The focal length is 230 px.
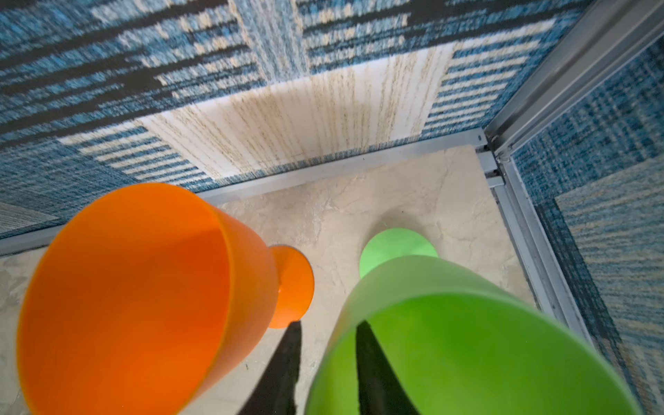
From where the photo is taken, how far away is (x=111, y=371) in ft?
0.316

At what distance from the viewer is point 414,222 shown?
9.57 inches

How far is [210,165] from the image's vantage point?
25.9cm

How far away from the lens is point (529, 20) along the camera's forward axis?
16.4 centimetres

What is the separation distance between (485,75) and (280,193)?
223mm

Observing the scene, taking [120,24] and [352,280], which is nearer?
[120,24]

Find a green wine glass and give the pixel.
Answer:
(467, 341)

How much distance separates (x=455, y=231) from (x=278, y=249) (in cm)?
18.3

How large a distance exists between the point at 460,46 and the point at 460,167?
115mm

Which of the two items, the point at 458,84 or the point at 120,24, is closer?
the point at 120,24

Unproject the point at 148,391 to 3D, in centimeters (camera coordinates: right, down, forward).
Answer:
(-7.5, 7.3, 9.7)

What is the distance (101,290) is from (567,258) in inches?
15.14

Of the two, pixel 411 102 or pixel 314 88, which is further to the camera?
pixel 411 102

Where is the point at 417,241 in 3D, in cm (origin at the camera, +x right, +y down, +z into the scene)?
(8.7, 3.3, 22.7)

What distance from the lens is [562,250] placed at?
251mm

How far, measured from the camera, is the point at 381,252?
228 millimetres

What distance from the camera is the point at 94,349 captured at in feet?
0.321

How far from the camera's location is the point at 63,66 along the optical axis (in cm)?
14.1
